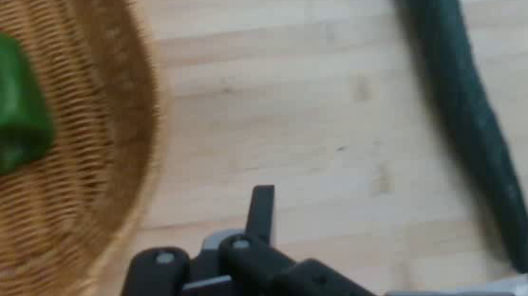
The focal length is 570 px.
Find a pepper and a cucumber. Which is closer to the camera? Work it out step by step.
Pepper: pixel (19, 113), depth ≈ 35.1 cm
Cucumber: pixel (454, 61), depth ≈ 41.9 cm
Compare the depths: 35.1 < 41.9
Closer: pepper
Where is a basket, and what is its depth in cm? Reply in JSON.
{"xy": [104, 147], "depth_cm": 41.0}
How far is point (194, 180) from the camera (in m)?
0.42
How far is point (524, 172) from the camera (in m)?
0.43
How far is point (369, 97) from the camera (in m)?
0.44
